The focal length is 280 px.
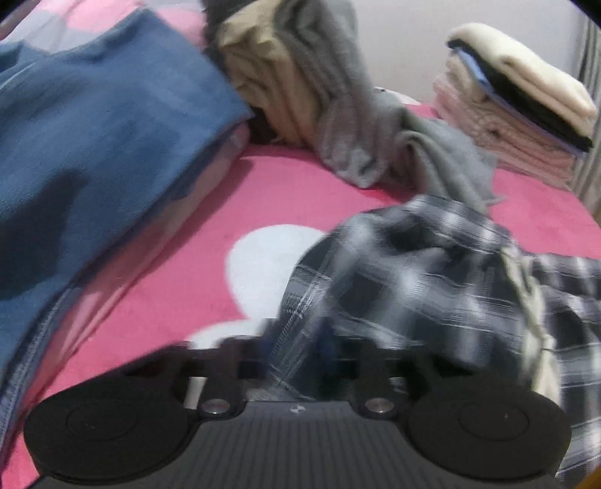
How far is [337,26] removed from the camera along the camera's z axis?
0.179 metres

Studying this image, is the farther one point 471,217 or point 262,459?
point 471,217

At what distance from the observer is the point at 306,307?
139 millimetres

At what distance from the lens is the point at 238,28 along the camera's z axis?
189 millimetres

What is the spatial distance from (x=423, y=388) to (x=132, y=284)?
19.4cm

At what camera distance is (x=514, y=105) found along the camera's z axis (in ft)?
0.826

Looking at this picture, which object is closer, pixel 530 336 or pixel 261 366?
pixel 261 366

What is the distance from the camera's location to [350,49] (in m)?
0.193

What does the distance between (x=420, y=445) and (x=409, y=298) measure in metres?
0.131

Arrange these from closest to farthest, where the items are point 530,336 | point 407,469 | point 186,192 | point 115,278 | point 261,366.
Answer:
point 407,469 → point 261,366 → point 530,336 → point 115,278 → point 186,192

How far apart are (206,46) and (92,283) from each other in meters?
0.285

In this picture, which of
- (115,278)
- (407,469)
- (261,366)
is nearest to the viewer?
(407,469)

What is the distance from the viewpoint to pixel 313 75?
8.85 inches

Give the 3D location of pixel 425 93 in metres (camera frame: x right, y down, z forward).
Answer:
(0.591, -0.780, 1.052)

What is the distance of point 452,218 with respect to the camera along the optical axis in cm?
18.6

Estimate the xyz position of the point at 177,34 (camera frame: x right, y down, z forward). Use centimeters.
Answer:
(-11.5, -20.9, 17.7)

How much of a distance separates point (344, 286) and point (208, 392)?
110 mm

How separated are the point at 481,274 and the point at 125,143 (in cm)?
25.2

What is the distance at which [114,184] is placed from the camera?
13.6 centimetres

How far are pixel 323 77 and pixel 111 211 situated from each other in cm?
21.4

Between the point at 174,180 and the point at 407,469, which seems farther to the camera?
the point at 174,180

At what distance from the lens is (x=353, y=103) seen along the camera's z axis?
9.09 inches

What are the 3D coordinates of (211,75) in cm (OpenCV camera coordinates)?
(-7.9, -16.3, 19.9)
